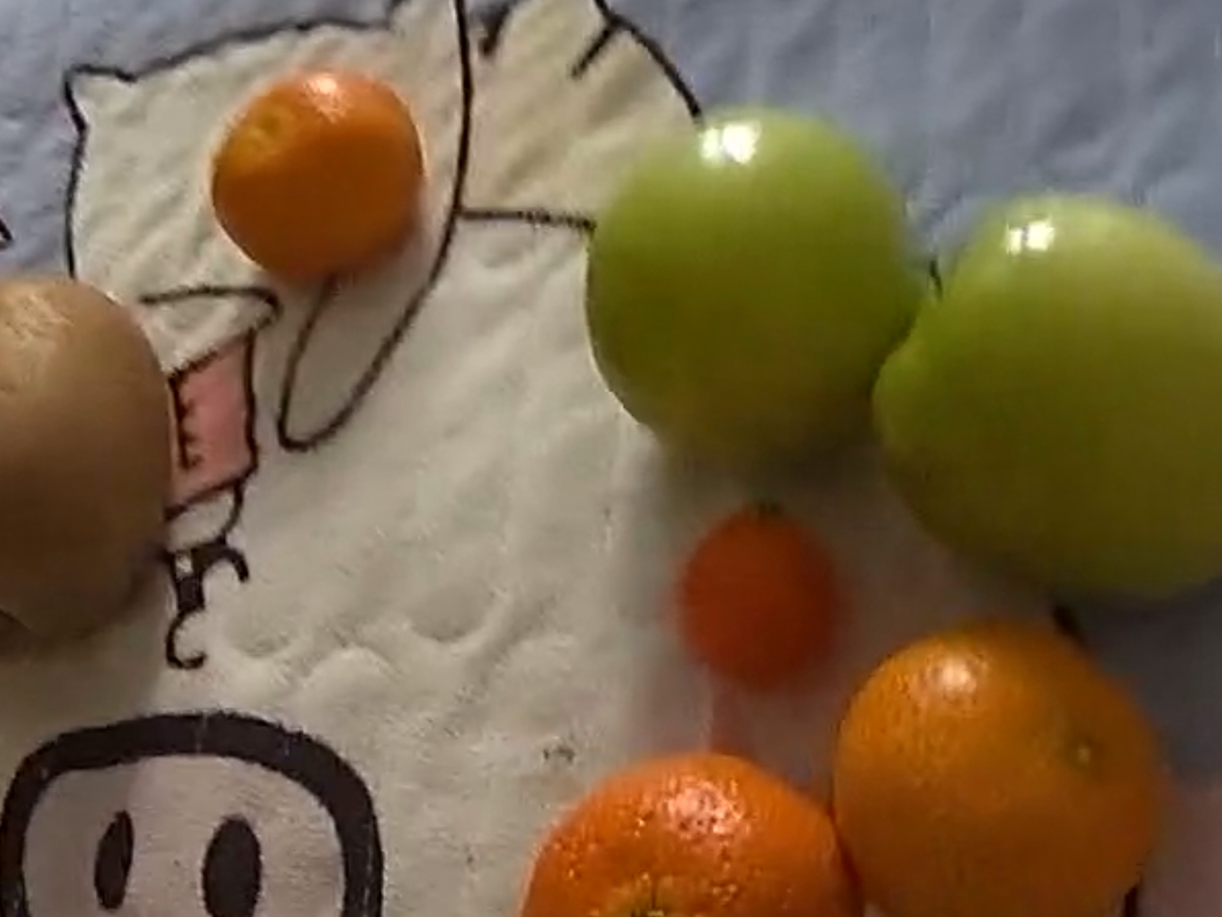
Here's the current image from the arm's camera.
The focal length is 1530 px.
Query: Suppose the left side of the image were blacked out. Would the kiwi near [11, 491] be hidden?
A: no B: yes
Result: B: yes
Query: Does a rightward nudge carry the kiwi near [11, 491] toward the centre or away from the centre of the image?
A: toward the centre B: away from the centre
Result: A: toward the centre
